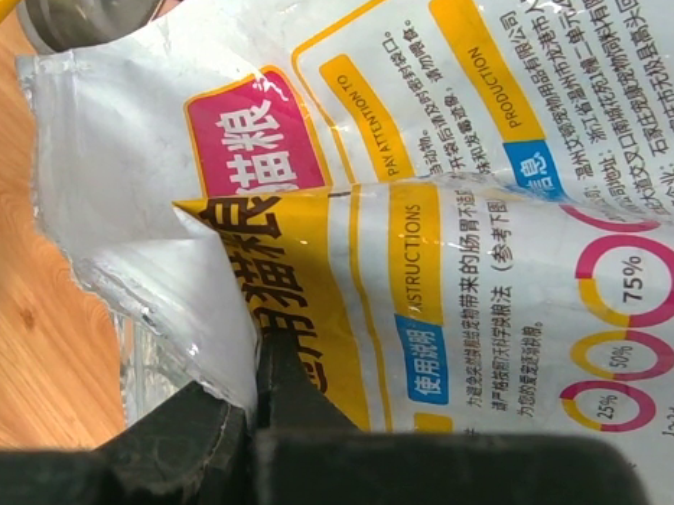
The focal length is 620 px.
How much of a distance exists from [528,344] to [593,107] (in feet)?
0.165

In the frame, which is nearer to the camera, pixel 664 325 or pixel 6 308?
pixel 664 325

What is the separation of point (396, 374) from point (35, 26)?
0.339 meters

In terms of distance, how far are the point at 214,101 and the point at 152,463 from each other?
0.104 meters

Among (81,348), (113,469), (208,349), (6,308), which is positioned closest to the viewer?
(113,469)

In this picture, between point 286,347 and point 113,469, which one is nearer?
point 113,469

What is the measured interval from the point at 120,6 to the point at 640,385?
14.51 inches

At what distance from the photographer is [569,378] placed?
129mm

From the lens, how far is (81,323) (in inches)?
16.44

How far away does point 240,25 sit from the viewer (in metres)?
0.154

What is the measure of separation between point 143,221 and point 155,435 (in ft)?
0.270

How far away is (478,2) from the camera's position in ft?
0.438

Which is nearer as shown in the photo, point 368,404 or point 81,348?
point 368,404

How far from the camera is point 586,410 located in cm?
13.3

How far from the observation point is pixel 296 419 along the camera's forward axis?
0.089 m

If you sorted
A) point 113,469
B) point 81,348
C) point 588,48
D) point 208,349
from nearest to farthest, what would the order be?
point 113,469 → point 208,349 → point 588,48 → point 81,348

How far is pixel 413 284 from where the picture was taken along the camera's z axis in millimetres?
125

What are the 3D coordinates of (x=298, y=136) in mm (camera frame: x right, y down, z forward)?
(-10, -28, 149)

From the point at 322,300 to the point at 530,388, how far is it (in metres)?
0.047

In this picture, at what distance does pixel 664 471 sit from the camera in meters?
0.136

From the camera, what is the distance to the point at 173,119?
15.7cm

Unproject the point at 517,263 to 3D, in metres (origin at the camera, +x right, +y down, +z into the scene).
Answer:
(0.033, 0.002, 0.118)

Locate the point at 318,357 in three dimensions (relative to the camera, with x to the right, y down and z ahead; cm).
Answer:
(-0.5, 2.4, 14.4)
